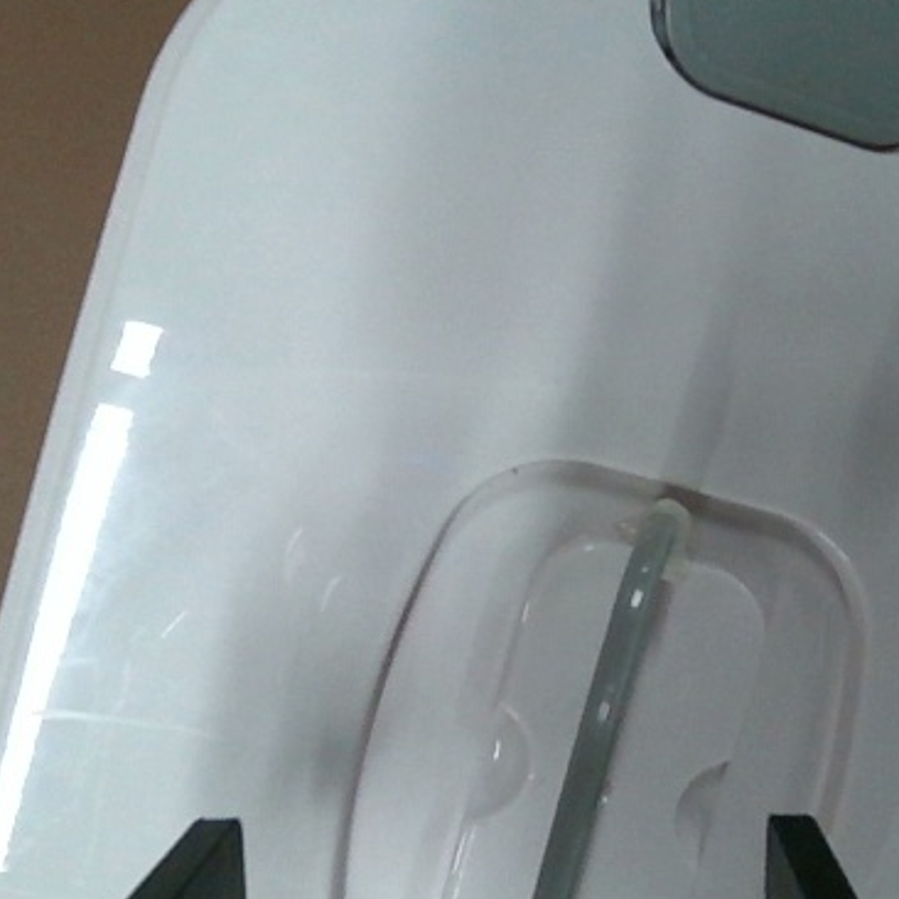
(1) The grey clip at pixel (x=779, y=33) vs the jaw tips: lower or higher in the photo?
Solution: higher
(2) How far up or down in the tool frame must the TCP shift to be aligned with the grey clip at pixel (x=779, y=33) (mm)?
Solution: up 148 mm
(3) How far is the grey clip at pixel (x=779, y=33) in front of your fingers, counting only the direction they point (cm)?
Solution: 3 cm
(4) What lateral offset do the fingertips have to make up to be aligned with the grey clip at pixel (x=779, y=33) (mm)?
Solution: right 52 mm
